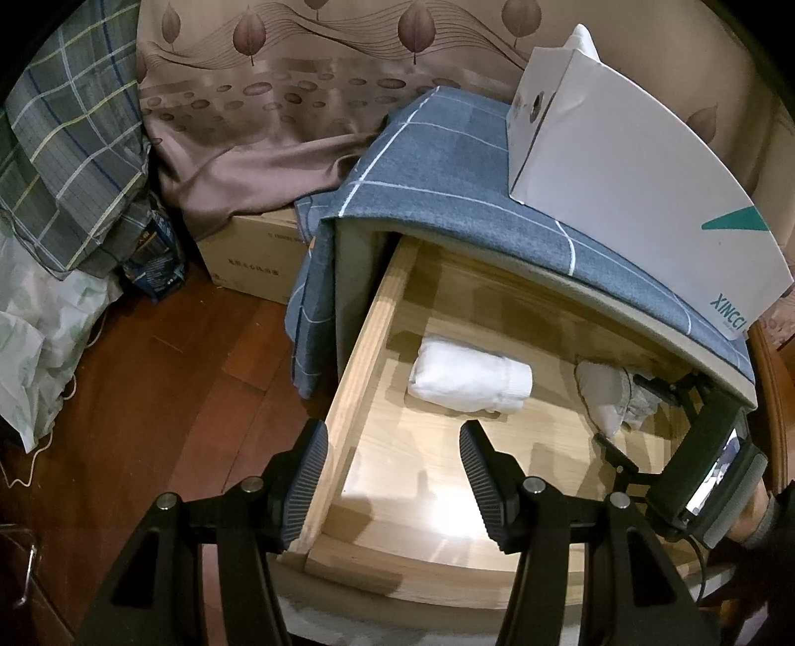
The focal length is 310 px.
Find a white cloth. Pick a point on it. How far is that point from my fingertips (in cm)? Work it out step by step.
Where the fingertips would meet: at (392, 422), depth ~ 13.1 cm
White cloth: at (456, 375), depth ~ 21.1 cm
Ahead = object depth - fingertip depth = 21.1 - 13.1 = 8.0 cm
Right of the fingertips ~ 4.5 cm
Down from the fingertips ~ -1.1 cm
Straight-line distance = sqrt(ahead**2 + right**2 + down**2) = sqrt(8.0**2 + 4.5**2 + (-1.1)**2) = 9.2 cm
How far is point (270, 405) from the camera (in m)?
0.52
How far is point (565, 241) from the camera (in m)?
0.15
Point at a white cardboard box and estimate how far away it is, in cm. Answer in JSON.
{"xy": [597, 155], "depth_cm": 12.3}
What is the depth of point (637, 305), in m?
0.14
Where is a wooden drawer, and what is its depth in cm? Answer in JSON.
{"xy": [393, 521], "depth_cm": 19.8}
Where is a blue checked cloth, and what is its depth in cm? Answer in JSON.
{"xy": [435, 171], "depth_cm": 17.2}
